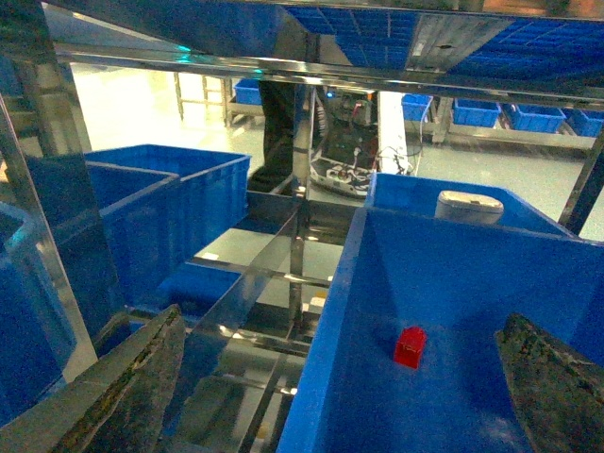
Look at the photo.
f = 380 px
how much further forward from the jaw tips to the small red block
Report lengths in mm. That'd be 270 mm.
